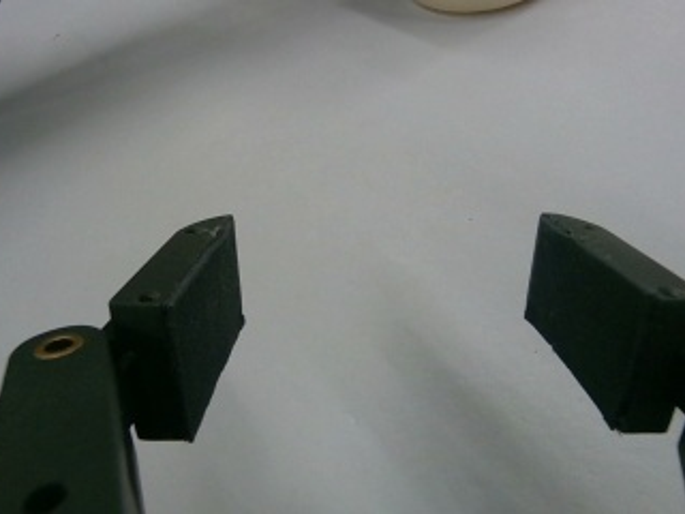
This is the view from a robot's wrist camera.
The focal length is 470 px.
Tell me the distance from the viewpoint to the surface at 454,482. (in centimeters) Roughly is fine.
13 centimetres

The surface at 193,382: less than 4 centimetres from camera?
No

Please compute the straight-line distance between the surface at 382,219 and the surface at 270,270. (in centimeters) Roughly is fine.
5 centimetres

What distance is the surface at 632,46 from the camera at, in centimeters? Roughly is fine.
22 centimetres

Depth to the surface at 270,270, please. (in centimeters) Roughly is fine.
19 centimetres

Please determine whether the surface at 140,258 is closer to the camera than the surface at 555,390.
No

